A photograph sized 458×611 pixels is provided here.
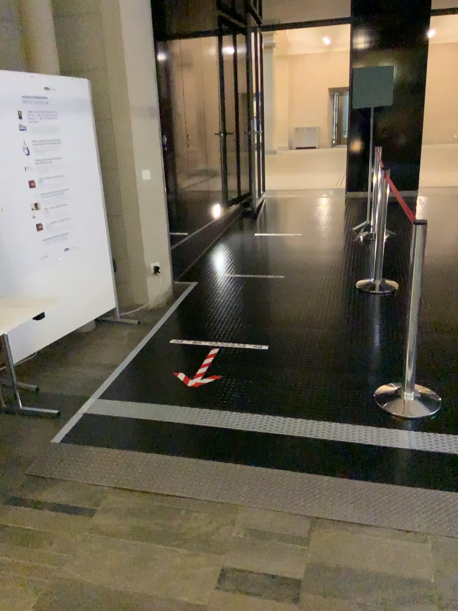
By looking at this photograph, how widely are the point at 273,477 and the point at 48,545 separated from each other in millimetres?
991

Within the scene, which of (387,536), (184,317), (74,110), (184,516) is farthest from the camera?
(184,317)

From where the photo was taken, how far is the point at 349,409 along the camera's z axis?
9.31 feet

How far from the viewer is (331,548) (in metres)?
1.98

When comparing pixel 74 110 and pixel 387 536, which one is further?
pixel 74 110

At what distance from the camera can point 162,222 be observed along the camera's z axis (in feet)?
15.6

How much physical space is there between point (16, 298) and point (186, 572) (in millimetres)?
1996

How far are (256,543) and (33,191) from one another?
257 centimetres

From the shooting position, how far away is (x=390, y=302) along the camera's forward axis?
4186mm

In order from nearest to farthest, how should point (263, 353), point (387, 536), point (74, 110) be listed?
point (387, 536)
point (263, 353)
point (74, 110)

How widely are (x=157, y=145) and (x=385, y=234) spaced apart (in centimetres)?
214

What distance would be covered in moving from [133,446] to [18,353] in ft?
3.91

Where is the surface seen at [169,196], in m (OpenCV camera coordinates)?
(-0.56, -1.03, 4.86)

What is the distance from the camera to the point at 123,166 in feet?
14.2

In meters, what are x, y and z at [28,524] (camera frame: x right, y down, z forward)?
(-0.84, 0.92, 2.17)

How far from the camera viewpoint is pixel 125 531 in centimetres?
211

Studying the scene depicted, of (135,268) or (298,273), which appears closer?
(135,268)

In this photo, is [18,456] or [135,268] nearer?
[18,456]

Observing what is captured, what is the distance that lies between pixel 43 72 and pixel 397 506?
3.53 m

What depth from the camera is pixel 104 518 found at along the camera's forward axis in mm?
2180

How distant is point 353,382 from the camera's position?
3092 mm

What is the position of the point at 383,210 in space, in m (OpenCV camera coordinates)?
(1.30, -0.80, 4.36)

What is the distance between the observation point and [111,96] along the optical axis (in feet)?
13.6
